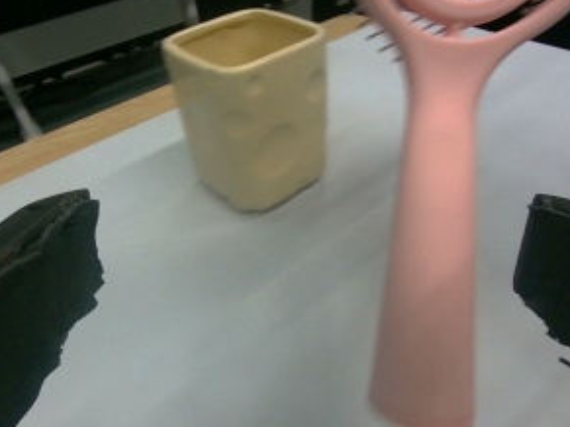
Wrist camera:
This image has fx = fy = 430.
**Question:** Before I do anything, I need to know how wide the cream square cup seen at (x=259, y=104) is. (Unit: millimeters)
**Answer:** 98 mm.

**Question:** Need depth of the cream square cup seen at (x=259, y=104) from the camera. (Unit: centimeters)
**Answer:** 24.4 cm.

